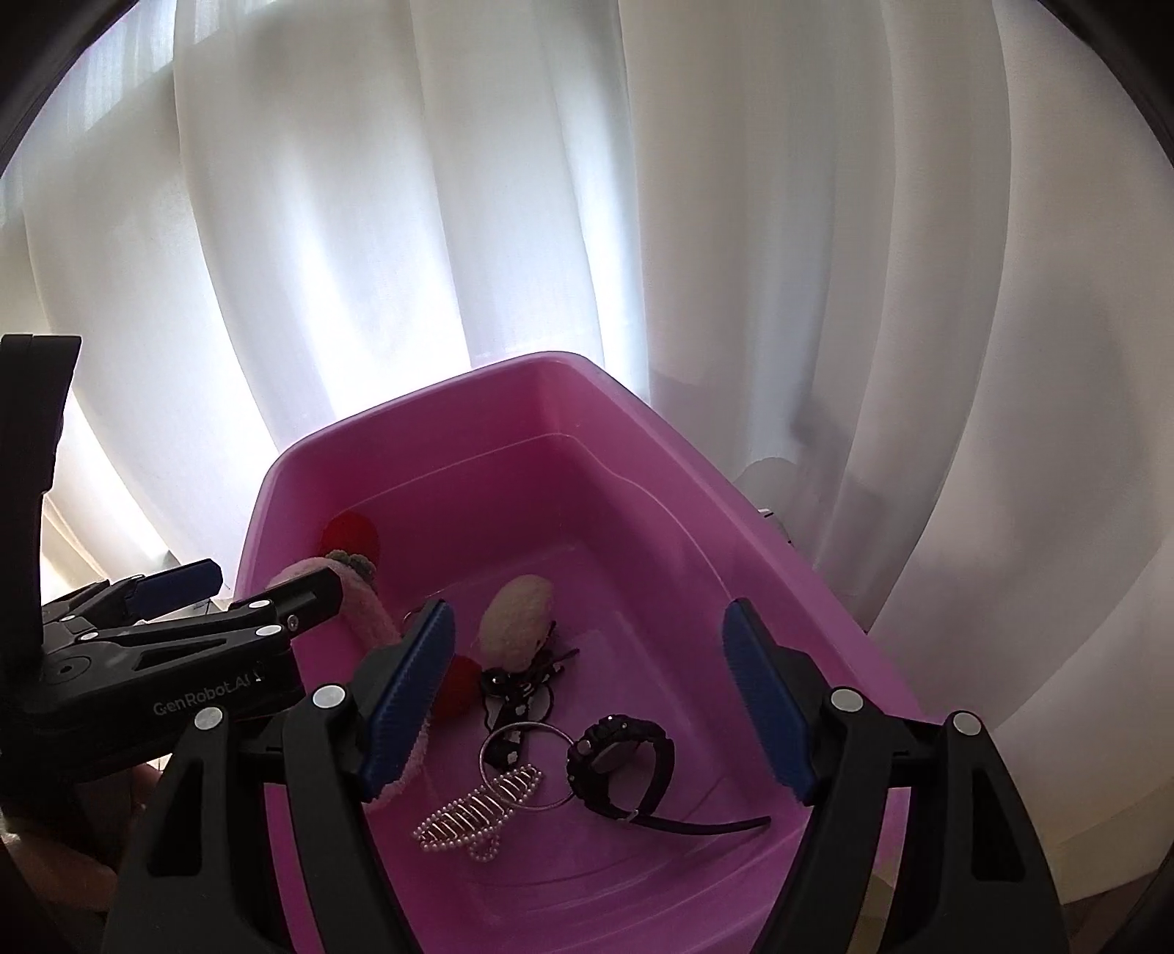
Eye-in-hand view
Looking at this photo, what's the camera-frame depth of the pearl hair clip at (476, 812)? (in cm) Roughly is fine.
23 centimeters
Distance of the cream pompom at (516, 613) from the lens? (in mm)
329 millimeters
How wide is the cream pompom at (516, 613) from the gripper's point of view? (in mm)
52 millimeters
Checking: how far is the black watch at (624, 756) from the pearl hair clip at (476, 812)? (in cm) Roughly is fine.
11 centimeters
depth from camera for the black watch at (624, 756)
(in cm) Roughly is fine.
27 centimeters
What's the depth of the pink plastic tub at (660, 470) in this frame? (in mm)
255 millimeters
